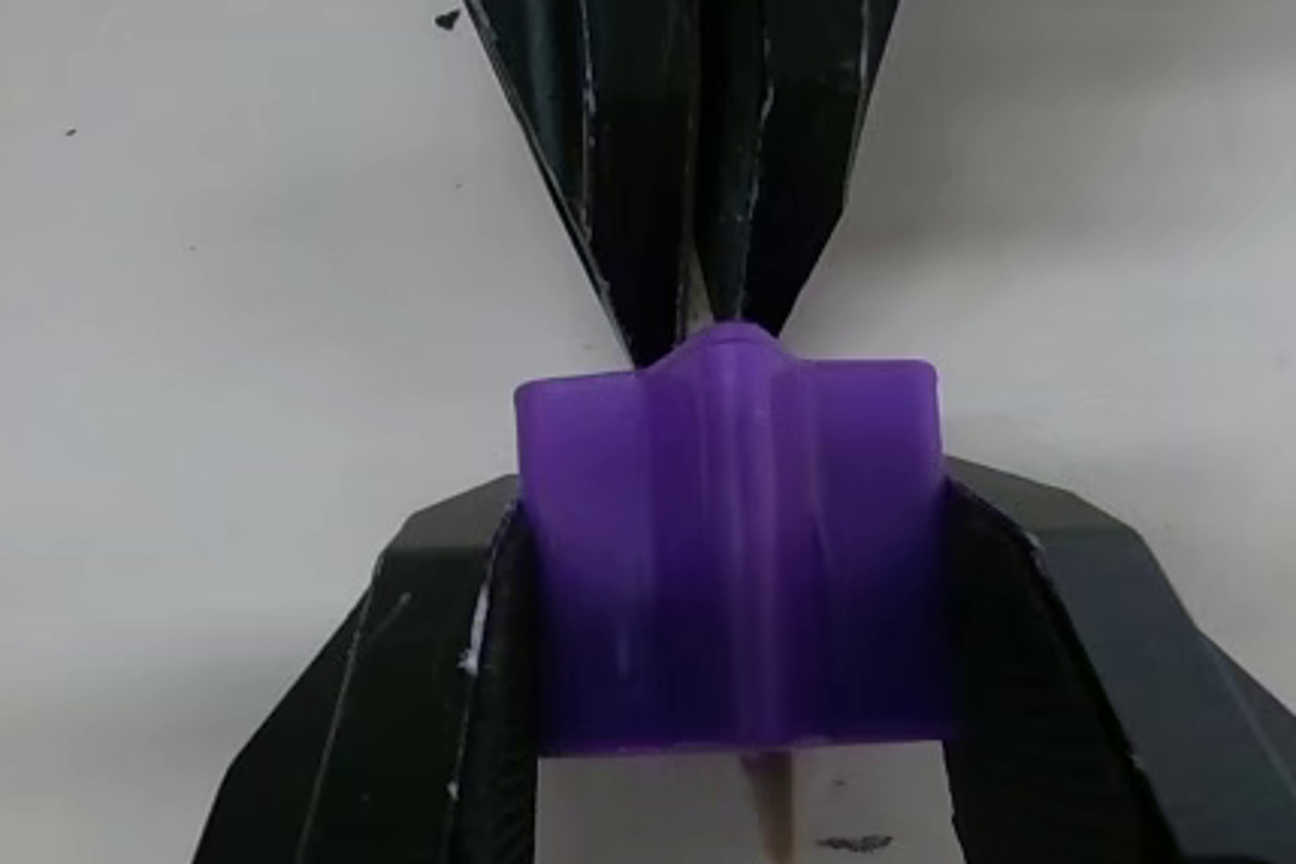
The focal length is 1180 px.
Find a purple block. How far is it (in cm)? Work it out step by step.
Location: (729, 499)
Opposite edges: (723, 328), (746, 747)
Span in the image = √((746 - 723)² + (747 - 328)²) = 420 px
Actual span ≈ 2.9 cm
Depth = focal length × actual span / span in the image = 1180 × 2.9 / 420 = 8.1 cm
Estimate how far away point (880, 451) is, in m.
0.087
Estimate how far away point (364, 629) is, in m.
0.071
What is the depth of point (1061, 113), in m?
0.115
